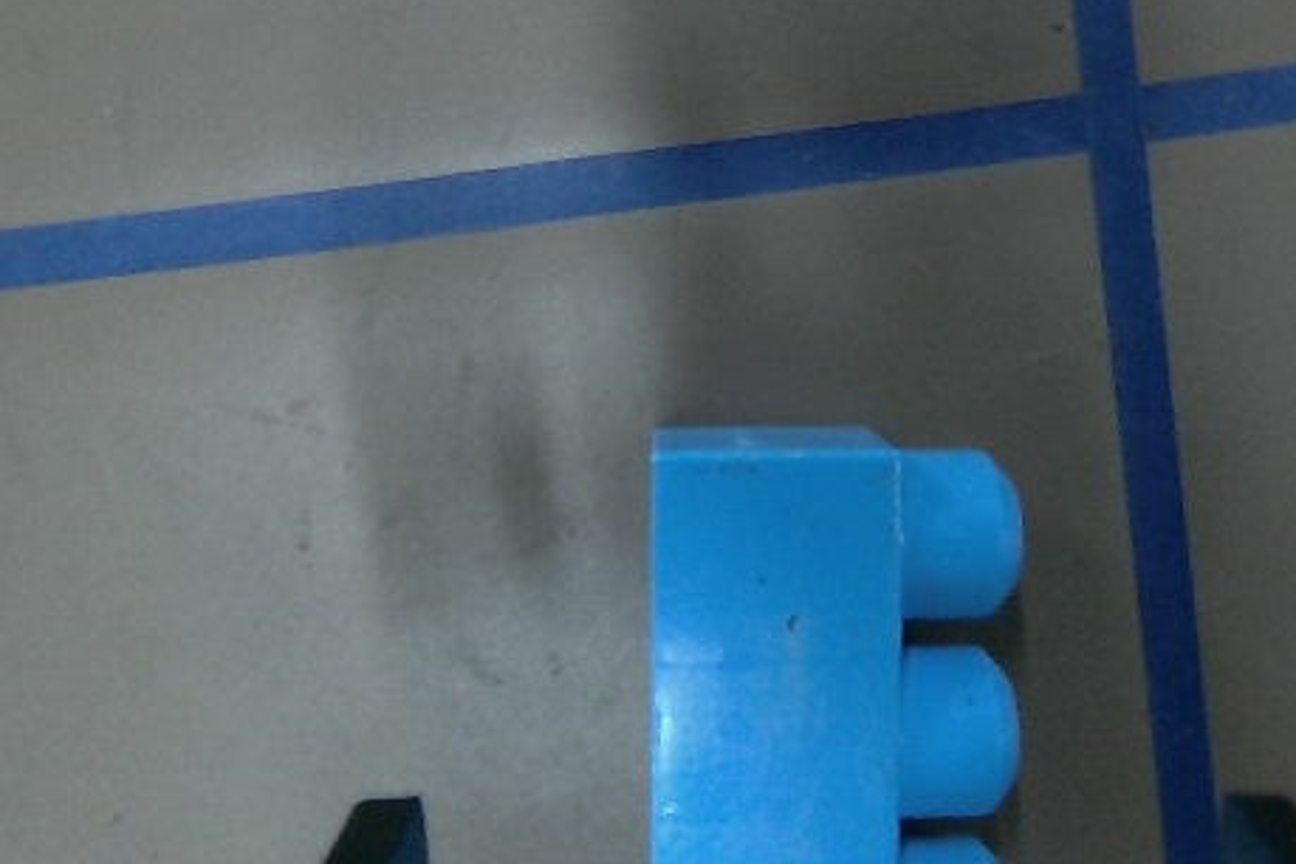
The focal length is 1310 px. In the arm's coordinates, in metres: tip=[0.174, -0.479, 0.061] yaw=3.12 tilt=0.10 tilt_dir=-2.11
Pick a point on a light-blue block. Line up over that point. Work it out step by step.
Light-blue block: pixel (808, 732)
Going straight down, the gripper lands at: (803, 726)
Offset right in the picture: about 0.001 m
Offset up in the picture: about -0.001 m
Picture right, in the arm's axes = (cos(yaw), sin(yaw)) = (cos(3.12), sin(3.12)) = (-1.000, 0.022)
Picture up, in the arm's axes = (-sin(yaw), cos(yaw)) = (-0.022, -1.000)
Move = offset right * picture right + offset up * picture up = 0.001 * (-1.000, 0.022) + (-0.001) * (-0.022, -1.000) = (-0.001, 0.001) m
New position = tip + move = (0.174, -0.479) + (-0.001, 0.001) = (0.173, -0.478) m
Length of the move = sqrt((-0.001)^2 + 0.001^2) = 0.001 m
Lined up to begin with (within 0.02 m)? 0.001 < 0.02, so yes
